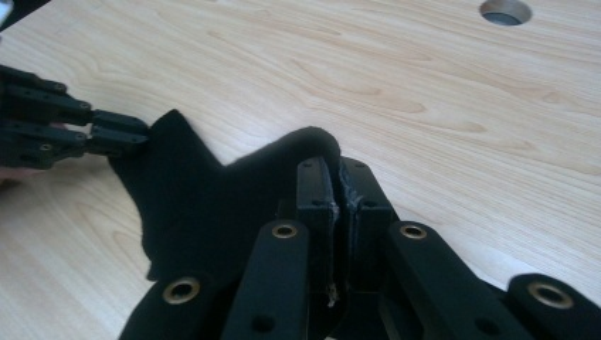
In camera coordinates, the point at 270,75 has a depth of 12.2 inches.
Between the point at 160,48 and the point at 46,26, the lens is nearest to the point at 160,48.
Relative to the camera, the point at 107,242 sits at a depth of 9.2 inches.
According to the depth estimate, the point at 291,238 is 2.8 inches from the camera.
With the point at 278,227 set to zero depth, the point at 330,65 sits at 9.2 inches.
